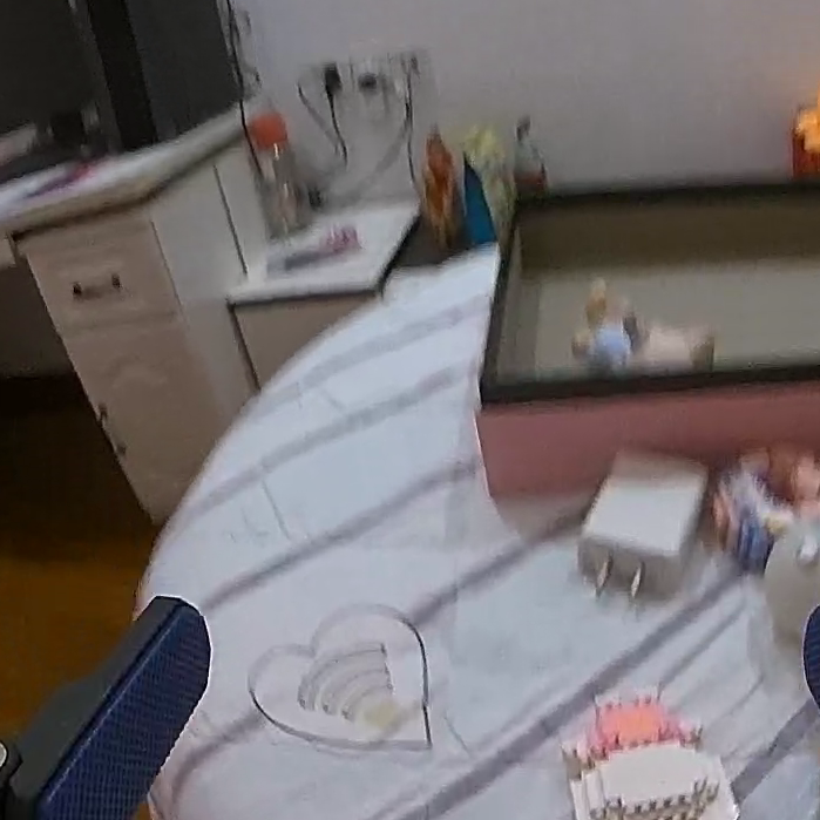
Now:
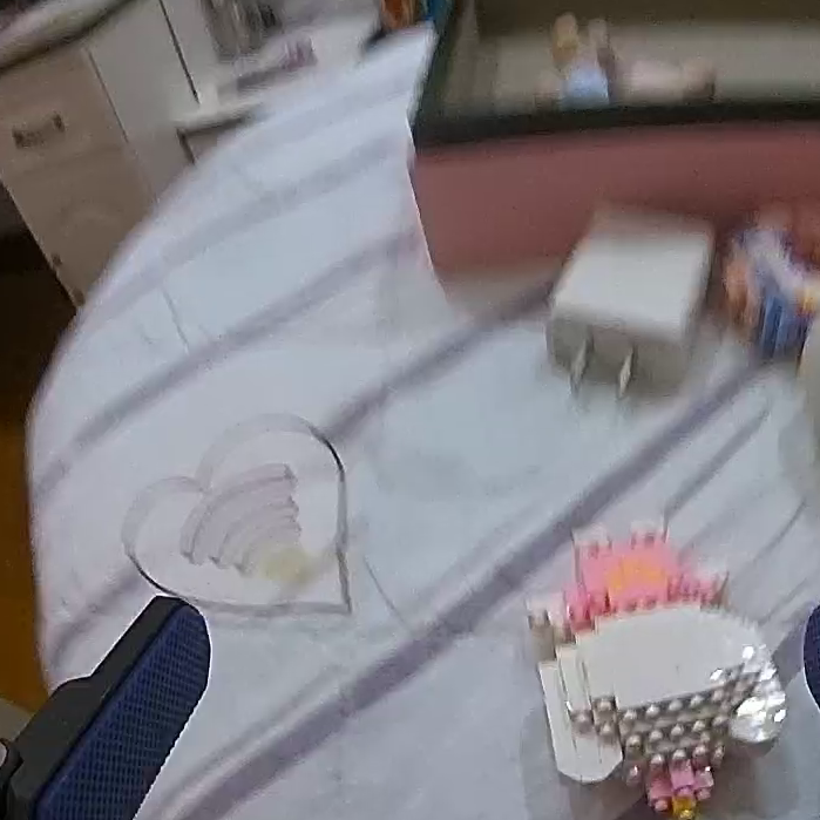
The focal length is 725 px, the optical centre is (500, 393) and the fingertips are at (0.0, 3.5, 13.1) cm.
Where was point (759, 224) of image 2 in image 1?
[742, 466]
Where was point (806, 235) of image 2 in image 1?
[779, 471]
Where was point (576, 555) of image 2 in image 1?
[596, 711]
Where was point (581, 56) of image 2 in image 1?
[609, 316]
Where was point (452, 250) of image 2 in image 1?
[505, 481]
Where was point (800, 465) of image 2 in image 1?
[762, 649]
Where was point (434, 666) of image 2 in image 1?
[493, 785]
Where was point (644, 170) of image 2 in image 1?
[655, 424]
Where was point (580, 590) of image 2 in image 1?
[598, 734]
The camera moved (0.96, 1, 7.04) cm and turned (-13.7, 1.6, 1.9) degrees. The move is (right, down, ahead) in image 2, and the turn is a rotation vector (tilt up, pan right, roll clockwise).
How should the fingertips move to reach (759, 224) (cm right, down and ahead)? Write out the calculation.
Same point in image 1: (742, 466)
Lens distortion: too large to triangulate
Depth ≈ 20.7 cm
Right of the camera ≈ 7.9 cm
Down from the camera ≈ -5.2 cm
From the fingertips = (right, down, depth) − fingertips = (7.9, -5.2, 20.7) − (0.0, 3.5, 13.1) = (7.9, -8.7, 7.6) cm
Between the fingers? no
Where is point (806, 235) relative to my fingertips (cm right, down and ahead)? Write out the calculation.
Same point in image 1: (779, 471)
Lens distortion: too large to triangulate
Depth ≈ 20.2 cm
Right of the camera ≈ 9.3 cm
Down from the camera ≈ -4.8 cm
From the fingertips = (right, down, depth) − fingertips = (9.3, -4.8, 20.2) − (0.0, 3.5, 13.1) = (9.3, -8.3, 7.1) cm
Between the fingers? no
